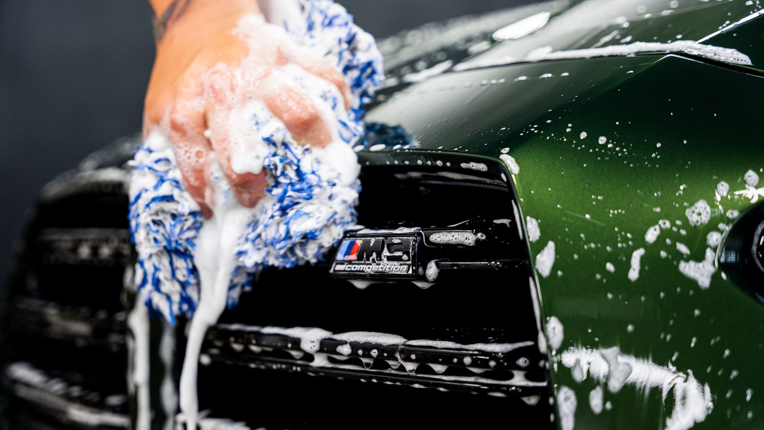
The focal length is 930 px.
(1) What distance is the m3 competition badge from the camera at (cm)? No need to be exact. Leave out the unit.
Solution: 75
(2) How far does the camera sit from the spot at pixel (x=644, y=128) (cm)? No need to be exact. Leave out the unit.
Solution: 70
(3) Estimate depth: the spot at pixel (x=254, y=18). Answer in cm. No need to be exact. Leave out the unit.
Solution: 88
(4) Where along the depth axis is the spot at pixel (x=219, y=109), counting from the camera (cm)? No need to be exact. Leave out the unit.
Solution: 81
